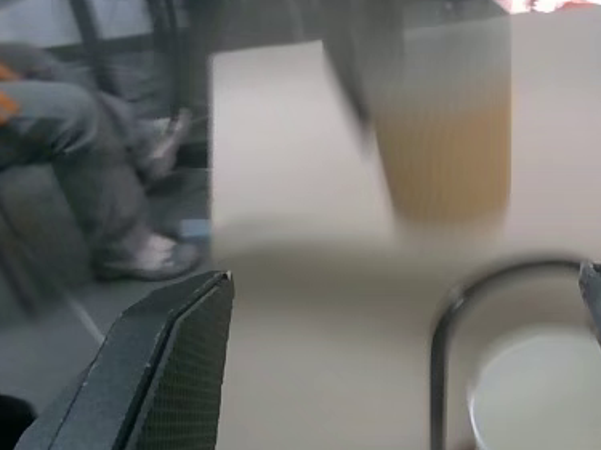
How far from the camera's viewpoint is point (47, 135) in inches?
50.77

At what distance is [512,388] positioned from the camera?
194mm

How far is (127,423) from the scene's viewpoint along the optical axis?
0.213 ft

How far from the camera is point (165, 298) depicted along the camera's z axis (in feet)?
0.279

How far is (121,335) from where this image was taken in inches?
2.98

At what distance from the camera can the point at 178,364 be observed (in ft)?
0.251

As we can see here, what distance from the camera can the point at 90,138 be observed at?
1357 mm
